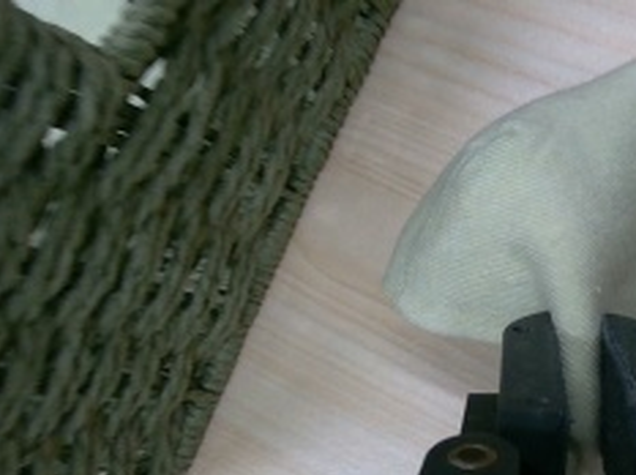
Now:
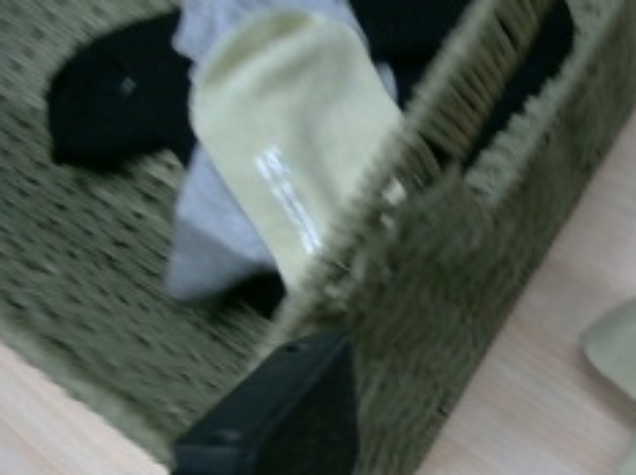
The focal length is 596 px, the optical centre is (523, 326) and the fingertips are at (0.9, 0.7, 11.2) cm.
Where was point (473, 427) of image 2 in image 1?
[257, 403]
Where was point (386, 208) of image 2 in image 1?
out of view
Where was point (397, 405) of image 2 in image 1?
[81, 397]
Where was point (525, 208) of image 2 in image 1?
[237, 64]
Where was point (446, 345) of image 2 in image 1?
[147, 297]
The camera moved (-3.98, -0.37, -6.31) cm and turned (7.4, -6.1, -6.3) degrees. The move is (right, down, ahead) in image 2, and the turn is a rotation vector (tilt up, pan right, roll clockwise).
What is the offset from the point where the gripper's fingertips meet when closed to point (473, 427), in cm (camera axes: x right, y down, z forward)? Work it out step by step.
Match in image 1: (257, 403)
Lens distortion: small
Without the rotation = (257, 403) rotated by (-7.4, 6.1, 6.3) degrees = (314, 452)
Shift in x = 314 - 473 = -159 px
Pixels from centre = 314 - 523 = -209 px
Depth = (focal length · move right - pixels from centre · move ahead) / shift = (596 · (-3.98) - (-209) · (-6.31)) / (-159) = (-2372.08 - 1318.79) / (-159) = -3690.87 / (-159) = 23.2 cm
Right of the camera = (x - centre x) · depth / focal length = (473 - 523) · 23.2 / 596 = -1.9 cm
Down from the camera = (y - centre y) · depth / focal length = (427 - 326) · 23.2 / 596 = 3.9 cm
Offset = (right, down, depth) - fingertips = (-1.9, 3.9, 23.2) - (0.9, 0.7, 11.2) = (-2.8, 3.2, 12.0) cm
Between the fingers? no
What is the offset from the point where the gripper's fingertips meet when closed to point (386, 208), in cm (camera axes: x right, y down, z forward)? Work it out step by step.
Match in image 1: out of view, so can't triangulate
Depth by eye ≈ 12.7 cm
Right of the camera = (x - centre x) · depth / focal length = (386 - 523) · 12.7 / 596 = -2.9 cm
Down from the camera = (y - centre y) · depth / focal length = (208 - 326) · 12.7 / 596 = -2.5 cm
Offset = (right, down, depth) - fingertips = (-2.9, -2.5, 12.7) - (0.9, 0.7, 11.2) = (-3.8, -3.2, 1.5) cm
Between the fingers? no
